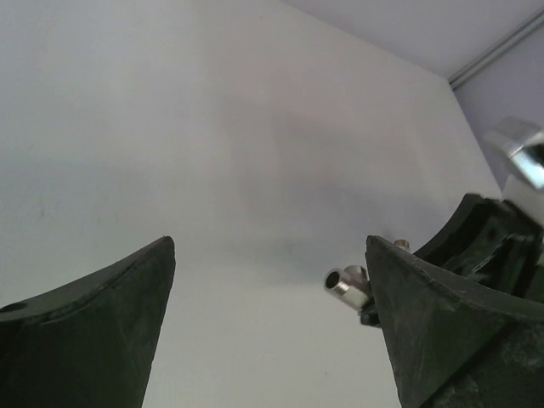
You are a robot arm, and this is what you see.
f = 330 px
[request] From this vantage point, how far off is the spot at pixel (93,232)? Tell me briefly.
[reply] Close to 272 millimetres.
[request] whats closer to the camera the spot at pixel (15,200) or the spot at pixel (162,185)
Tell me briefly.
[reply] Looks like the spot at pixel (15,200).
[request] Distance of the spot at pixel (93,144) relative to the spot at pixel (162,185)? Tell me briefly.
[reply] It comes to 72 millimetres.
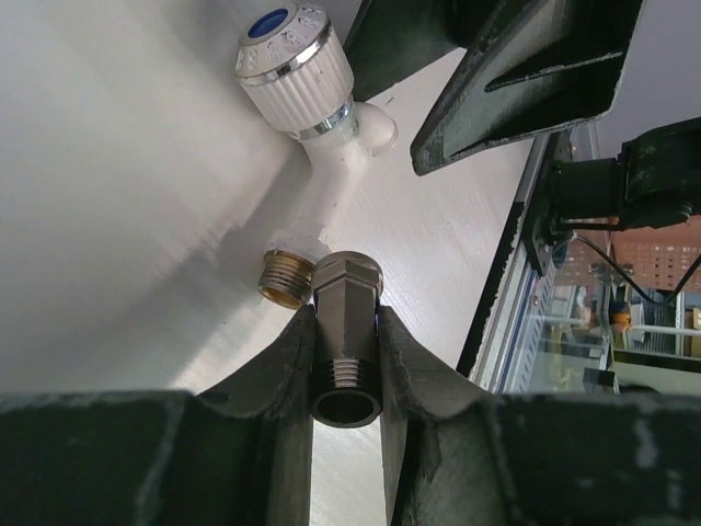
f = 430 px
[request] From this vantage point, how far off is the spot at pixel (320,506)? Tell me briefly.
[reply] Close to 195 millimetres.
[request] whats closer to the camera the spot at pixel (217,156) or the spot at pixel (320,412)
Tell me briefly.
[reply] Looks like the spot at pixel (320,412).
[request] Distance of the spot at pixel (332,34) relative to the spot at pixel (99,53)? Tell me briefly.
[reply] It comes to 72 millimetres.
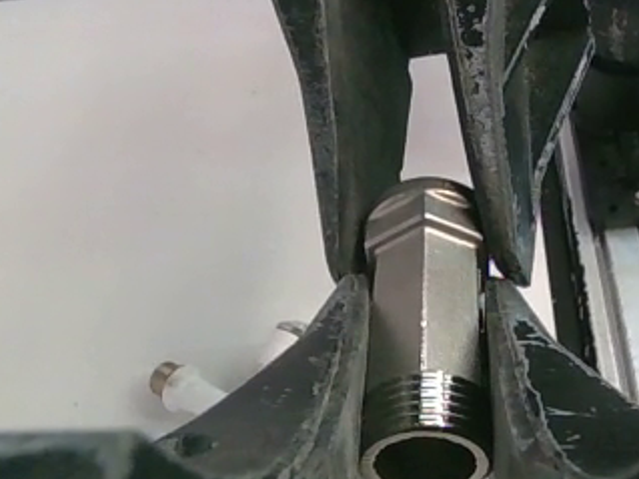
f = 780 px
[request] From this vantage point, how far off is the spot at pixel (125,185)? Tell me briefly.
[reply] Close to 616 millimetres.
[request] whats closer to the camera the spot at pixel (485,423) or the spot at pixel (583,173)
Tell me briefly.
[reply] Looks like the spot at pixel (485,423).
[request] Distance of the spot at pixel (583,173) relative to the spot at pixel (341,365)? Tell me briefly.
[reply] It comes to 447 millimetres.
